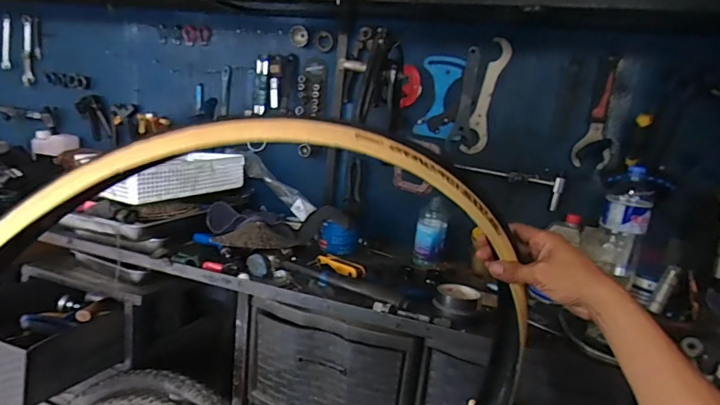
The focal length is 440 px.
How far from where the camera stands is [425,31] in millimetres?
1064

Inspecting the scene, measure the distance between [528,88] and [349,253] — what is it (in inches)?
22.98

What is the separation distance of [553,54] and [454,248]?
50.7cm

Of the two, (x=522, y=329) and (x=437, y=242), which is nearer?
(x=522, y=329)

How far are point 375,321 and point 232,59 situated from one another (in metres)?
0.870

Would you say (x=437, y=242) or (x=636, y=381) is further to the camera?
(x=437, y=242)

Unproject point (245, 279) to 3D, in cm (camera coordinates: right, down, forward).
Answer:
(-22.2, 15.0, 86.4)

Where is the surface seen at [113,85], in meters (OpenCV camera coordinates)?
(-0.765, -0.362, 1.381)

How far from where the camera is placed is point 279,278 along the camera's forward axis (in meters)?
0.901

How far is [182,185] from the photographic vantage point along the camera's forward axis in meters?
1.025

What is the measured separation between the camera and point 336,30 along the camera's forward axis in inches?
45.17

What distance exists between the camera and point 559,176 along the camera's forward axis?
1.070 meters

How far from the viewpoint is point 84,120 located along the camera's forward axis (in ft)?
4.641

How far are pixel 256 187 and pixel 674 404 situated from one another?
1103mm

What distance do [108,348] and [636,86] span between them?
4.273 ft

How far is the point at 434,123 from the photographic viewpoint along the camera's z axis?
1.119m

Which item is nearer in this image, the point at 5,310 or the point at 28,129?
the point at 5,310

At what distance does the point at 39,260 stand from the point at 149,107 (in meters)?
0.534

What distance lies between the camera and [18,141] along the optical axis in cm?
148.3

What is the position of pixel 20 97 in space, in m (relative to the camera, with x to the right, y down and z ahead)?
(-1.132, -0.349, 1.484)

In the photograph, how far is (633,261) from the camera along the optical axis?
99.8cm

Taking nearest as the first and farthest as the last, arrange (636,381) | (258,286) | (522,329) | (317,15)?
(636,381)
(522,329)
(258,286)
(317,15)

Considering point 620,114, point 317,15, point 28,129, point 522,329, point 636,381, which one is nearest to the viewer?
point 636,381
